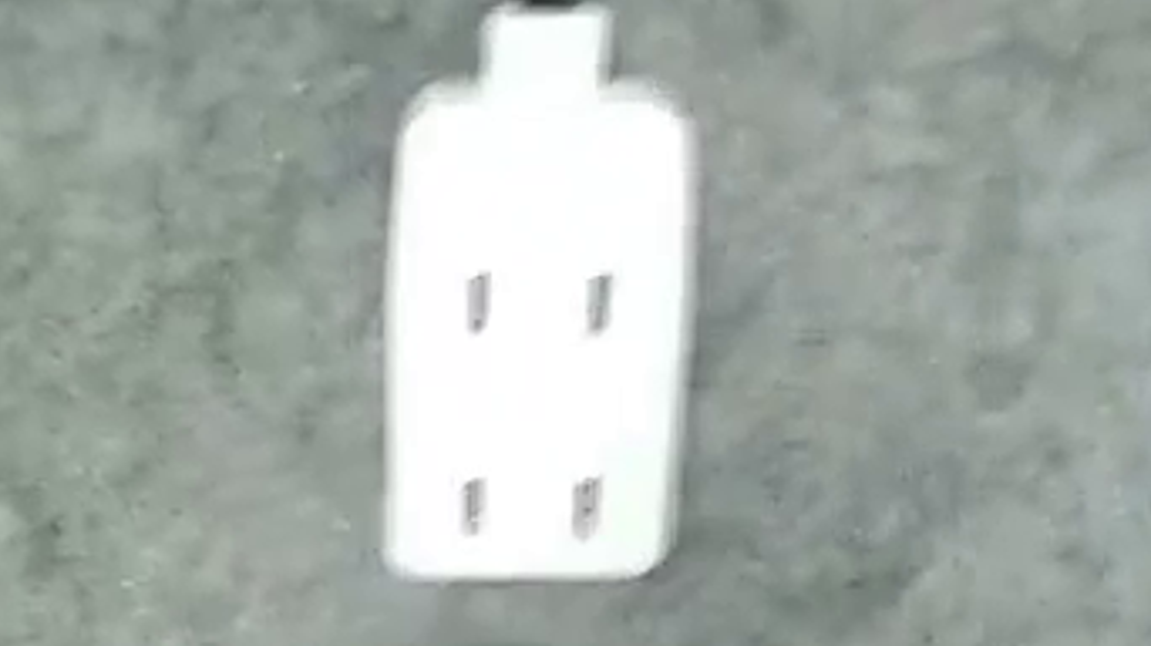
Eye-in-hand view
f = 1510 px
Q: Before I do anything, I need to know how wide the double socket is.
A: About 1.2 inches
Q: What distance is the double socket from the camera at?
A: About 6.0 inches
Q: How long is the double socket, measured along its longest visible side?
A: About 2.3 inches
